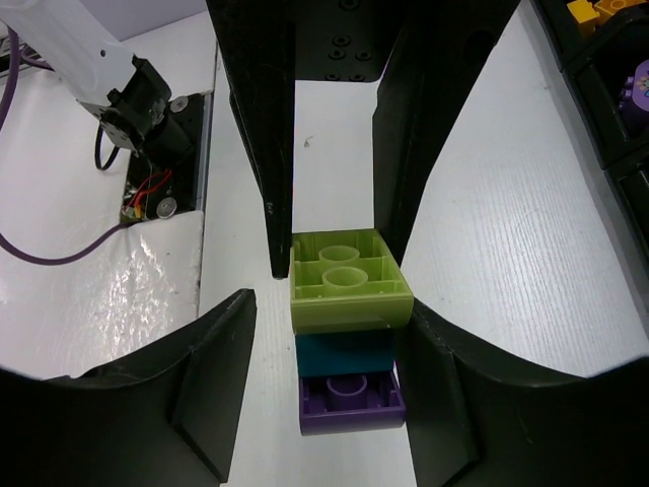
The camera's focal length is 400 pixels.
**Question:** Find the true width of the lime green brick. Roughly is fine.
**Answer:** 3 centimeters

